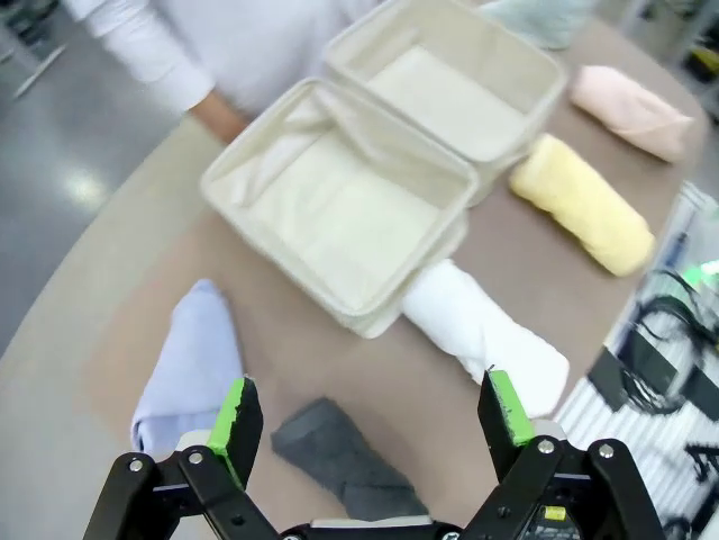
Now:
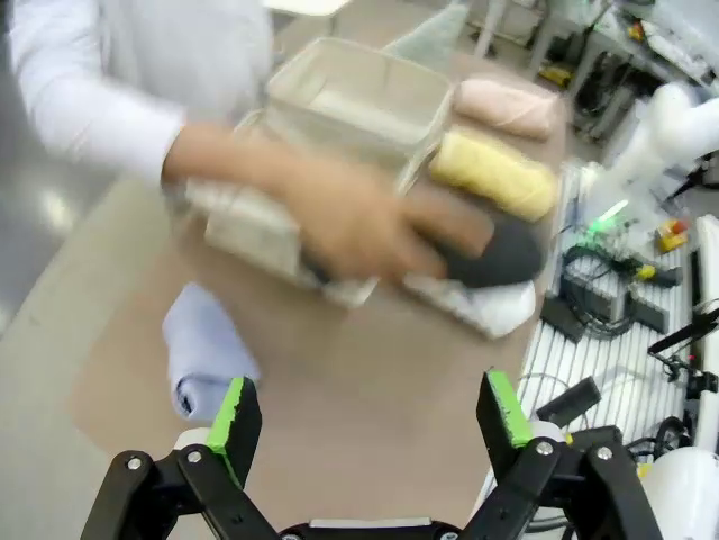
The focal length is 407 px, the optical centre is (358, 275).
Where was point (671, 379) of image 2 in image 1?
[697, 477]
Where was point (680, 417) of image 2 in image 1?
[690, 517]
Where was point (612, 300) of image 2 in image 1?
[674, 373]
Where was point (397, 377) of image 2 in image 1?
[388, 425]
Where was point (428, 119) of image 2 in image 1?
[525, 115]
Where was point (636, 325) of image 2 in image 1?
[688, 407]
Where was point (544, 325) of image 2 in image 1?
[587, 385]
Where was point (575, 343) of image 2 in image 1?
[612, 412]
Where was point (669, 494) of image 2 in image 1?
out of view
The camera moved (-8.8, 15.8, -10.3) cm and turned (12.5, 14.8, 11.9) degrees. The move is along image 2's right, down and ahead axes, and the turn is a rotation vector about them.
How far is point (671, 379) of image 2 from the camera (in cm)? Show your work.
Same point in image 1: (697, 477)
Lens distortion: too large to triangulate
Depth by eye ≈ 68.7 cm
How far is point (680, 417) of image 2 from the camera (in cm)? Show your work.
Same point in image 1: (690, 517)
Lens distortion: too large to triangulate
Depth by eye ≈ 69.4 cm
